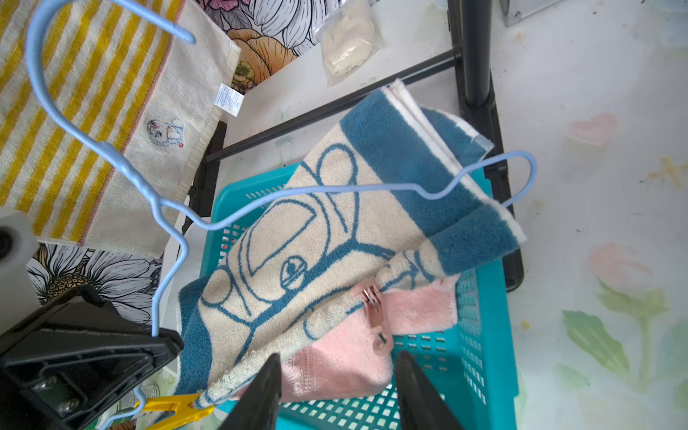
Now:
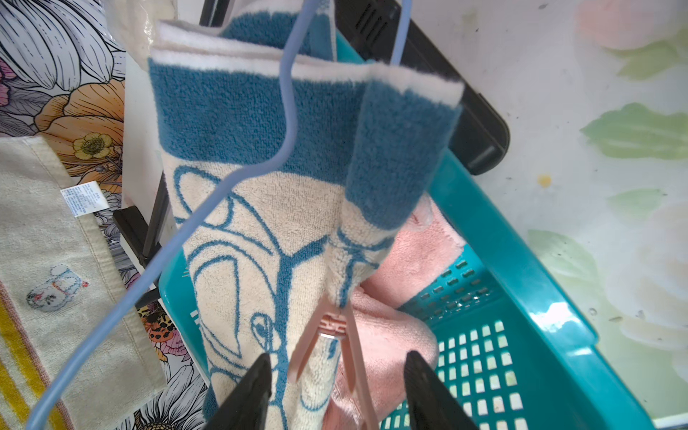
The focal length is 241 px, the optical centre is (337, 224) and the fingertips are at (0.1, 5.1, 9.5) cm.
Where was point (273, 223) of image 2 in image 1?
[364, 217]
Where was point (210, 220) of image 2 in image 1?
[325, 183]
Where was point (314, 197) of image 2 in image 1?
[401, 225]
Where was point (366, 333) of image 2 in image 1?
[356, 326]
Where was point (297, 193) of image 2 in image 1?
[393, 215]
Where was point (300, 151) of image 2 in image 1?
[415, 198]
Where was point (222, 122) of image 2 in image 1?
[391, 149]
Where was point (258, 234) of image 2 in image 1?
[347, 214]
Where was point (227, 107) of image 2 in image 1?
[401, 146]
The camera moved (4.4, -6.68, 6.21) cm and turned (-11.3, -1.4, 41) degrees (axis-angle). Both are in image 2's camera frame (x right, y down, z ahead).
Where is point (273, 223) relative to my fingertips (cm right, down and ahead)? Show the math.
In image 1: (364, 217)
Lens distortion: small
Without the rotation = (364, 217) rotated by (11.3, 1.4, -41) degrees = (342, 154)
Parallax in x = 342 - 273 = 69 px
Pixels from centre = 342 - 337 = 5 px
Depth = (focal length × move right - pixels from centre × move ahead) / parallax = (241 × 4.4 - 5 × 6.21) / 69 = (1060.4 - 31.05) / 69 = 1029.35 / 69 = 14.9 cm
Right of the camera = (x - centre x) × depth / focal length = (273 - 337) × 14.9 / 241 = -4.0 cm
Down from the camera = (y - centre y) × depth / focal length = (223 - 224) × 14.9 / 241 = -0.1 cm
From the fingertips = (right, down, depth) - fingertips = (-4.0, -0.1, 14.9) - (0.1, 5.1, 9.5) = (-4.1, -5.2, 5.4) cm
Between the fingers? no
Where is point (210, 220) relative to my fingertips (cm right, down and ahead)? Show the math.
In image 1: (325, 183)
Lens distortion: small
Without the rotation = (325, 183) rotated by (11.3, 1.4, -41) degrees = (288, 153)
Parallax in x = 288 - 210 = 78 px
Pixels from centre = 288 - 337 = -49 px
Depth = (focal length × move right - pixels from centre × move ahead) / parallax = (241 × 4.4 - (-49) × 6.21) / 78 = (1060.4 - (-304.29)) / 78 = 1364.69 / 78 = 17.5 cm
Right of the camera = (x - centre x) × depth / focal length = (210 - 337) × 17.5 / 241 = -9.2 cm
Down from the camera = (y - centre y) × depth / focal length = (220 - 224) × 17.5 / 241 = -0.3 cm
From the fingertips = (right, down, depth) - fingertips = (-9.2, -0.3, 17.5) - (0.1, 5.1, 9.5) = (-9.3, -5.4, 8.0) cm
Between the fingers? no
